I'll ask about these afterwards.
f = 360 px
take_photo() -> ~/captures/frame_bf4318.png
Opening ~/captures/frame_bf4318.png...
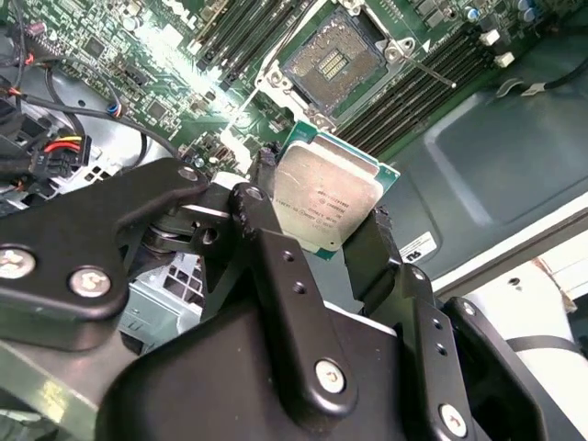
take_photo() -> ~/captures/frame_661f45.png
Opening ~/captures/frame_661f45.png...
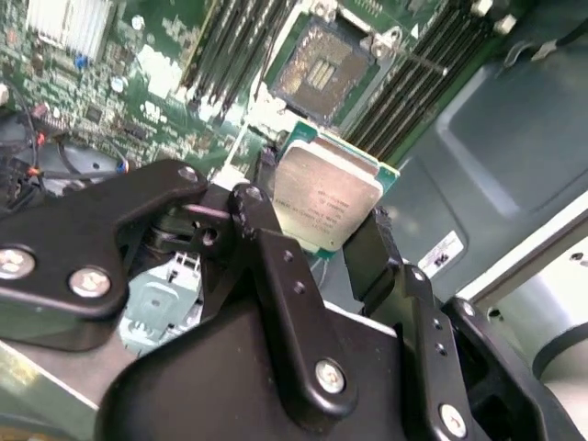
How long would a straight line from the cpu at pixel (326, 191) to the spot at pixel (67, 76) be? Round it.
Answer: 23 centimetres
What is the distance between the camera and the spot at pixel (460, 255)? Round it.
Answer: About 19 centimetres.
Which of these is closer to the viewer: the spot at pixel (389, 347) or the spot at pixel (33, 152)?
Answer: Closer: the spot at pixel (389, 347)
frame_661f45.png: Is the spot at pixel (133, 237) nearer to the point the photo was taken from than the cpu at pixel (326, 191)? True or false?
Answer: True.
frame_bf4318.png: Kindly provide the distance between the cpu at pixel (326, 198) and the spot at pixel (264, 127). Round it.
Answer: ~17 centimetres
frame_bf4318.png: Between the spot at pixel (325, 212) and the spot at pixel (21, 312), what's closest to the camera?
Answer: I'd say the spot at pixel (21, 312).
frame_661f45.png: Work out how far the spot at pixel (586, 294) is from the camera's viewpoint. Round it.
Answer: It's roughly 31 centimetres from the lens.
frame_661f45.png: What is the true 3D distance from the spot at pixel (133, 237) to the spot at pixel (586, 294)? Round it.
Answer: Roughly 37 centimetres.
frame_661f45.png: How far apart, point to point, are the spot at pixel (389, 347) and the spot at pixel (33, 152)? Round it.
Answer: Somewhere around 30 centimetres.
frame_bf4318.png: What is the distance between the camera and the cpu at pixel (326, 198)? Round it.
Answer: 15 centimetres, roughly.
